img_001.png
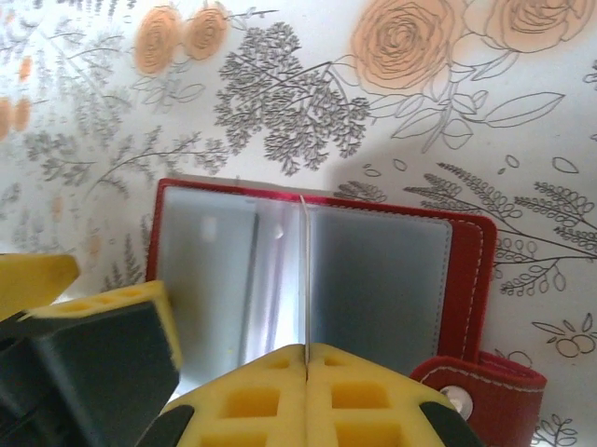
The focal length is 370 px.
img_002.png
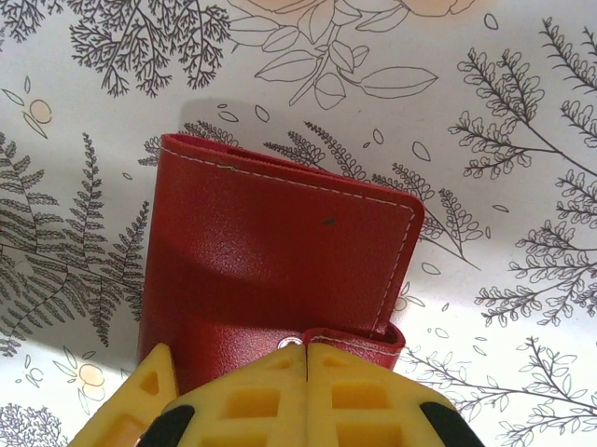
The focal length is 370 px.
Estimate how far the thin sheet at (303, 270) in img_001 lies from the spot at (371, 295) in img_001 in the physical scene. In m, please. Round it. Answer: 0.03m
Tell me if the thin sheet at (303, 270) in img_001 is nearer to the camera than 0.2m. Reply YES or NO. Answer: YES
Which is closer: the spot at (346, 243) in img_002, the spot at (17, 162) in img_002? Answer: the spot at (346, 243) in img_002
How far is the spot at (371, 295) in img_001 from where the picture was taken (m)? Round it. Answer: 0.12m
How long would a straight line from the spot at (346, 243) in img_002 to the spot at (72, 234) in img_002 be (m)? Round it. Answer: 0.10m
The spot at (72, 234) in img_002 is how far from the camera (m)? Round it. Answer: 0.13m
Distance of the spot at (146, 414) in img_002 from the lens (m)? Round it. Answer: 0.09m
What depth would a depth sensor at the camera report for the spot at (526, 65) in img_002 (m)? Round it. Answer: 0.10m
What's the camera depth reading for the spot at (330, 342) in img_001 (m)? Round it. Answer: 0.13m
